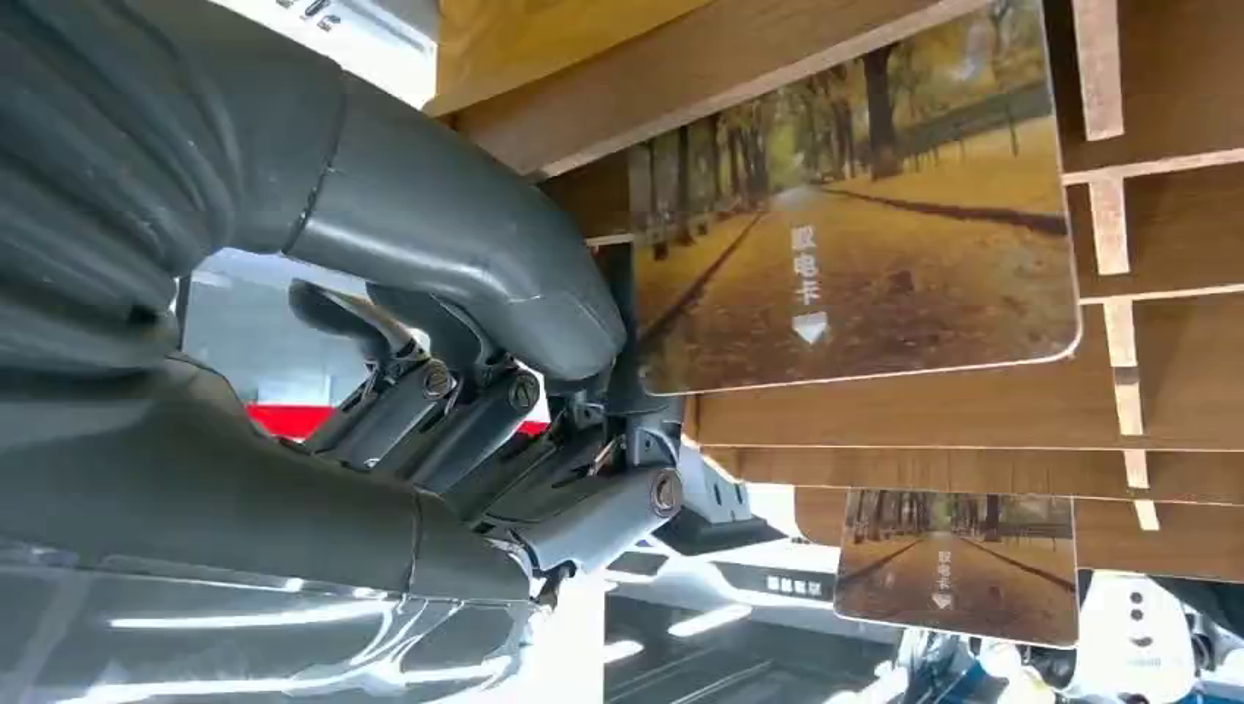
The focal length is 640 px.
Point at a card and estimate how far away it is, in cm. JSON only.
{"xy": [957, 561], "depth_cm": 15.6}
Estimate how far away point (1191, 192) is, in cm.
9.2
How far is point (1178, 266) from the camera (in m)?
0.092
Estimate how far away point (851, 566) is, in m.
0.169
